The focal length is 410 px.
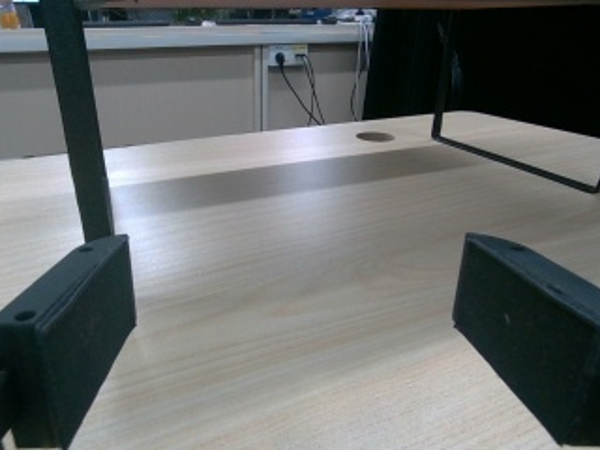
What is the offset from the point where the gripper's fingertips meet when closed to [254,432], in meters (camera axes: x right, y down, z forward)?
(-0.013, 0.055, 0.009)

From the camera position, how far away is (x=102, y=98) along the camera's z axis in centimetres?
120.4

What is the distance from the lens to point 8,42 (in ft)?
3.417

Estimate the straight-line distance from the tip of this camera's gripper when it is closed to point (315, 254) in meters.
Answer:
0.110

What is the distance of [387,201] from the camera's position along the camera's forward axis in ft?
0.961

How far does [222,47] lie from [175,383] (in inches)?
52.40

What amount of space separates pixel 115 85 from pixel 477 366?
4.324 feet

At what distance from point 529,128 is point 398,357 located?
1.568ft

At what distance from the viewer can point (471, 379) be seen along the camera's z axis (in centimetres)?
14.8

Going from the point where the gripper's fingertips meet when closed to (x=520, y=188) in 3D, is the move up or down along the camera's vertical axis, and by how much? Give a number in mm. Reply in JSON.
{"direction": "up", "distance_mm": 36}

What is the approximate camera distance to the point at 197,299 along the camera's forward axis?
18.0 cm

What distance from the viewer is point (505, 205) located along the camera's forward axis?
0.975 feet

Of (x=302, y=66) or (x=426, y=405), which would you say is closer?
(x=426, y=405)

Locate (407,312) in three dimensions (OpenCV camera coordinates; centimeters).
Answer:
(4.6, 3.8, 18.1)

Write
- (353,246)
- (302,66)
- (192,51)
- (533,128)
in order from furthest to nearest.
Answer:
(302,66) → (192,51) → (533,128) → (353,246)

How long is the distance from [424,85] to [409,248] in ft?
3.920

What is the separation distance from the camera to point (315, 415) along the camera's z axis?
13.0 centimetres

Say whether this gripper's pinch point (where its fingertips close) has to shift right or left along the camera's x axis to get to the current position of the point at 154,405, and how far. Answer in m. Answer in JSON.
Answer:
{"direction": "left", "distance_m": 0.046}

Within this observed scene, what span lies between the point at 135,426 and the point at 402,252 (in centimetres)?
15.9

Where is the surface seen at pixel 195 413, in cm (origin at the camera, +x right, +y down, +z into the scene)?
(-3.3, 6.0, 12.7)

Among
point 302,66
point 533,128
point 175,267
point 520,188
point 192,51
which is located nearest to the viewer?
point 175,267

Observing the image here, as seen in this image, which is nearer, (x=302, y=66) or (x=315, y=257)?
(x=315, y=257)

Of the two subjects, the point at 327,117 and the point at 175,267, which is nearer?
the point at 175,267

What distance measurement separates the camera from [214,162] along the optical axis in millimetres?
361

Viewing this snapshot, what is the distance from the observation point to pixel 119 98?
1224 mm

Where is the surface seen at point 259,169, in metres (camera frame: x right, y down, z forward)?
(-0.035, -0.047, 0.347)

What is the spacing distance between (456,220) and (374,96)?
122.7 centimetres
